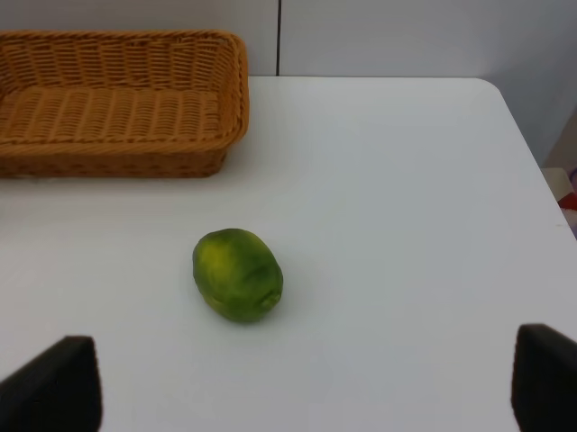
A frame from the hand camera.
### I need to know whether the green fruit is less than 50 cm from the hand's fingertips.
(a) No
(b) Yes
b

